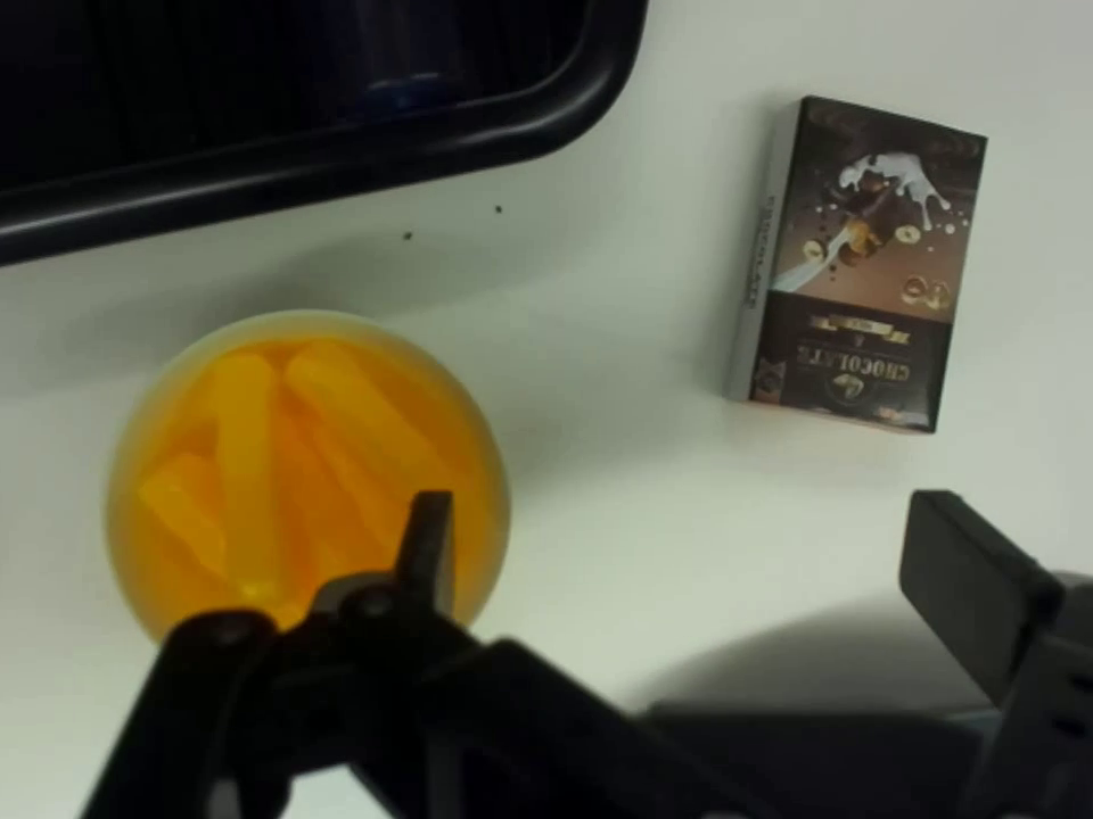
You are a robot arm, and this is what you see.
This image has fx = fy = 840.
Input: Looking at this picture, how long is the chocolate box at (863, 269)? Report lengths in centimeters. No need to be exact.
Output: approximately 8cm
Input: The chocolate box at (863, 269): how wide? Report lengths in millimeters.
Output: approximately 53mm
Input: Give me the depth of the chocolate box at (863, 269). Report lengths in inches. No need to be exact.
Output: approximately 8in
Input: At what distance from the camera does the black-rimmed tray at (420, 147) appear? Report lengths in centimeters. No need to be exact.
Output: approximately 18cm
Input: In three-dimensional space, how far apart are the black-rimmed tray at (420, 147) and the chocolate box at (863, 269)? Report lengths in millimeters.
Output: approximately 113mm
